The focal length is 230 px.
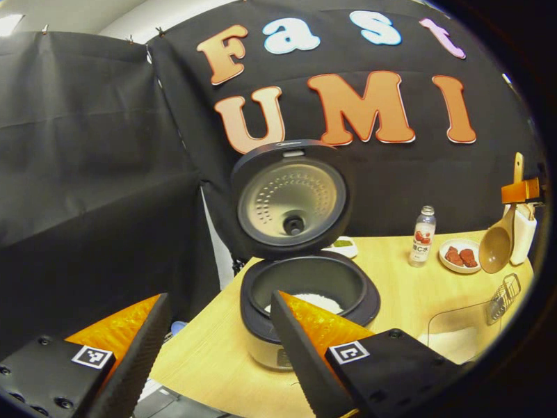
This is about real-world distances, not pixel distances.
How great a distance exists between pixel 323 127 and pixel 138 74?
3.155ft

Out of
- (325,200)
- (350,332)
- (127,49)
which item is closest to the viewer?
(350,332)

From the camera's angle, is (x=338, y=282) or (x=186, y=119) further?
(x=186, y=119)

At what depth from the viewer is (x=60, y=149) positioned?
409 millimetres

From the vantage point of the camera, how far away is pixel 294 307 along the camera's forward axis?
123 millimetres

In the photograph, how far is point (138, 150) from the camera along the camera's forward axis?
71.8cm

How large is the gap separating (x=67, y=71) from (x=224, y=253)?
1328 millimetres

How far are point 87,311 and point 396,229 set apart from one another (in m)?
1.174

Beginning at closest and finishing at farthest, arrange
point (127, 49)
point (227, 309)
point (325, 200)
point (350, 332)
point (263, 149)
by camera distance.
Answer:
point (350, 332)
point (263, 149)
point (325, 200)
point (227, 309)
point (127, 49)

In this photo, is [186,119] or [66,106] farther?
[186,119]

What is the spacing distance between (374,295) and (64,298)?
810 mm

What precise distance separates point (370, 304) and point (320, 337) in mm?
240

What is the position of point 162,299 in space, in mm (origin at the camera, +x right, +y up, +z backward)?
(-67, -65, -112)

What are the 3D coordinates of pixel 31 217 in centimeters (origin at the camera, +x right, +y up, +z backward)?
(-63.5, -3.3, -31.0)

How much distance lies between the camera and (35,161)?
0.327m

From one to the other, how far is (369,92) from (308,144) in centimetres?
55.3

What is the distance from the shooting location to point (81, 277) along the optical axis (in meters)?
0.459

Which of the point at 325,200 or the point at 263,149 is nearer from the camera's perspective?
the point at 263,149

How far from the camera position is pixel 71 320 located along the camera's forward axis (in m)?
0.397

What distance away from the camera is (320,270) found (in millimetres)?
435

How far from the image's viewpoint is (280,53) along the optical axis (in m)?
0.695

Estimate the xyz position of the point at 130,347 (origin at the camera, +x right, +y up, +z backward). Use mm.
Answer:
(-55, -69, -61)

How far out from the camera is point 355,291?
1.125ft
